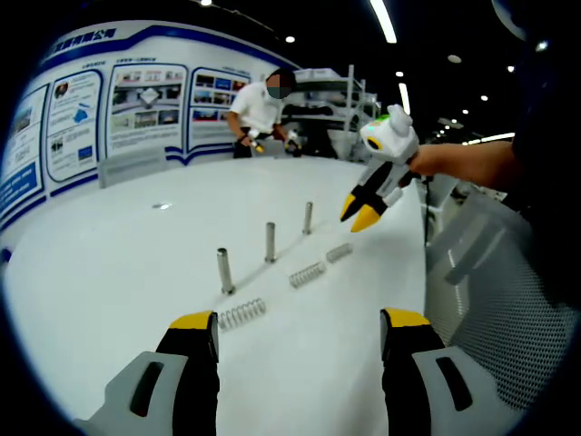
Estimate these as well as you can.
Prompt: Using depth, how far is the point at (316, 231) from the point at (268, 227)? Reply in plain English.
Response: The distance is about 15.0 centimetres.

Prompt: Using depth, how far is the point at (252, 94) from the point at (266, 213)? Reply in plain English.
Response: The distance is about 131.4 centimetres.

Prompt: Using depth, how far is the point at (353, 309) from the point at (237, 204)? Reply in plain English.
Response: The distance is about 37.2 centimetres.

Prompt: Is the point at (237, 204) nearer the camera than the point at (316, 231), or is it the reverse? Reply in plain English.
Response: The point at (316, 231) is in front.

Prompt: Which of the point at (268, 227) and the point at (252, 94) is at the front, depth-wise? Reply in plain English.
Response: The point at (268, 227) is nearer the lens.

